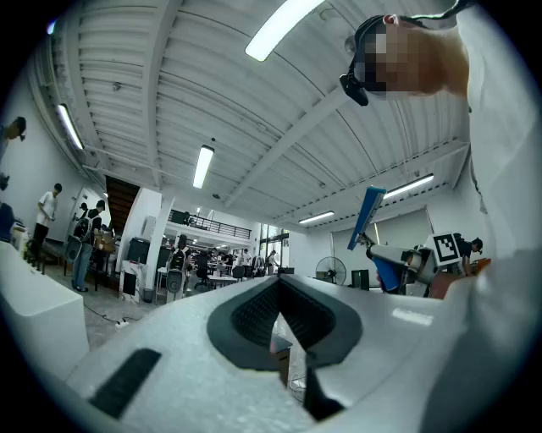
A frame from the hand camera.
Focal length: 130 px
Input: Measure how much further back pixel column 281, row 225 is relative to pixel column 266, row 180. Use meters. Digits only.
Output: 2.03
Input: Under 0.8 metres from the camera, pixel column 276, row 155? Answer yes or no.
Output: No.
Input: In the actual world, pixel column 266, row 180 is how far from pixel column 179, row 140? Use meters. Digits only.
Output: 1.84
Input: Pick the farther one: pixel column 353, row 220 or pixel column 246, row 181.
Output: pixel column 353, row 220
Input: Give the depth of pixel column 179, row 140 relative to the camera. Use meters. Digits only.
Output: 1.71
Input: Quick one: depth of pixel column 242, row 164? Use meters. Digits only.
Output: 2.27
